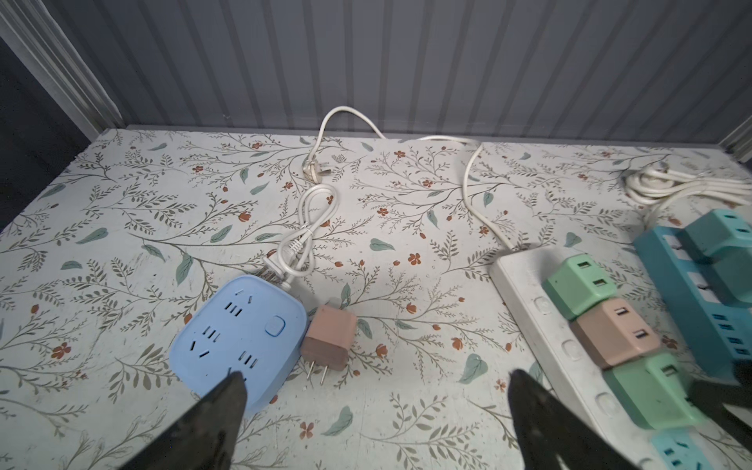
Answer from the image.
sideways move to the plug at (330, 335) = left 4.0 cm
L/R of the white power strip at (521, 271) w.r.t. gripper = right
end effector approach offset of the white power strip at (521, 271) = 17.6 cm
